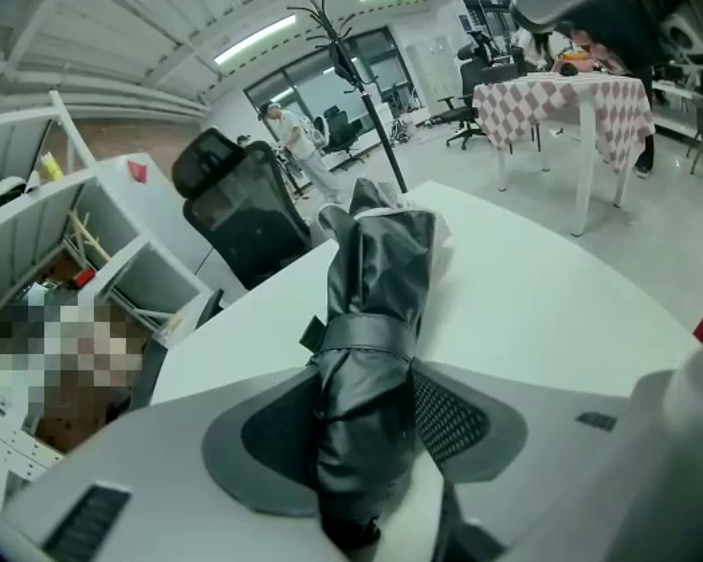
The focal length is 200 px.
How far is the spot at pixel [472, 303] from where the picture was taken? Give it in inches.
about 5 in
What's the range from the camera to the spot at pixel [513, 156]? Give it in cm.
about 144 cm
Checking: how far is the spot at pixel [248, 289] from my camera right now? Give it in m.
about 0.98 m
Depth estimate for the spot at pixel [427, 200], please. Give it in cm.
about 24 cm
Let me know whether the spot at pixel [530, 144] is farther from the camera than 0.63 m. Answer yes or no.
yes
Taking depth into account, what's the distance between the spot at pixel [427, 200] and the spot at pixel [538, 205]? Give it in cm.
about 141 cm
